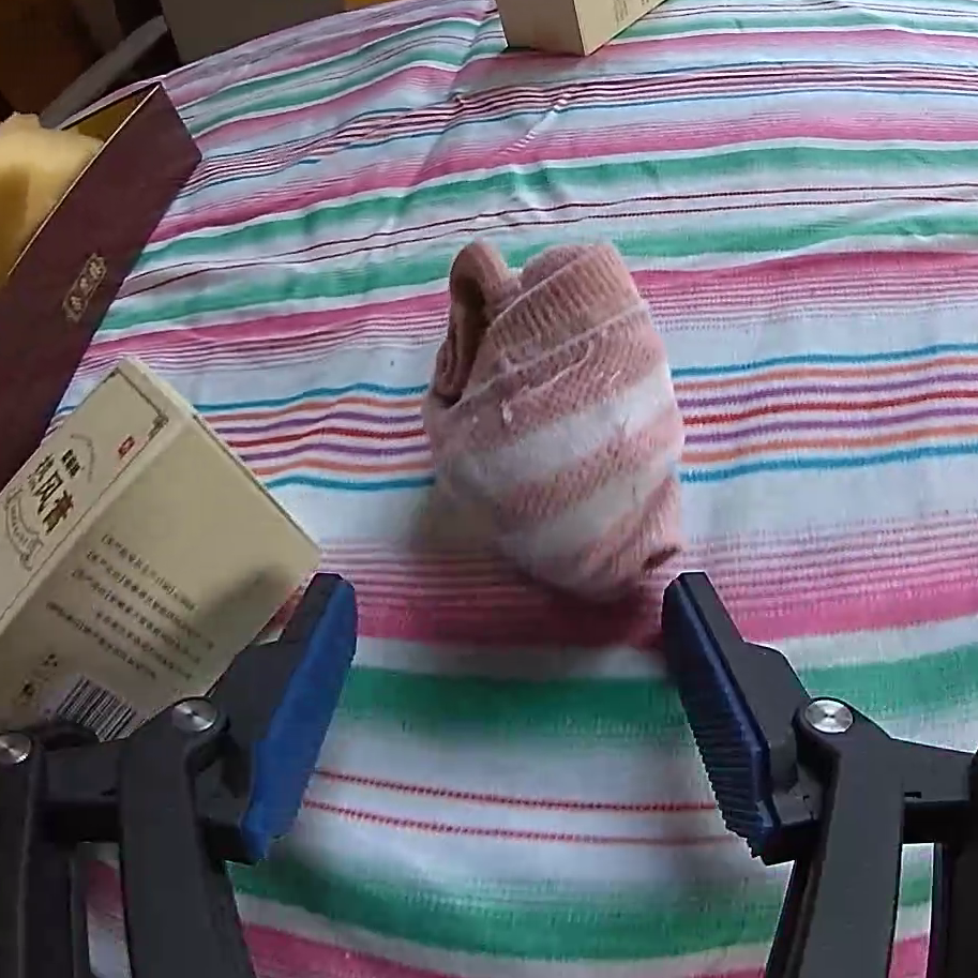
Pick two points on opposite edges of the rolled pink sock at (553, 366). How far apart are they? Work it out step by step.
Actual span: about 6.5 cm
Opposite edges: (550, 587), (556, 247)
Apparent span = sqrt((556 - 550)^2 + (587 - 247)^2) = 340 px
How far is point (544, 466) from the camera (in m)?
0.113
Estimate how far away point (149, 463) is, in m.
0.108
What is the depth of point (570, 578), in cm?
11.8
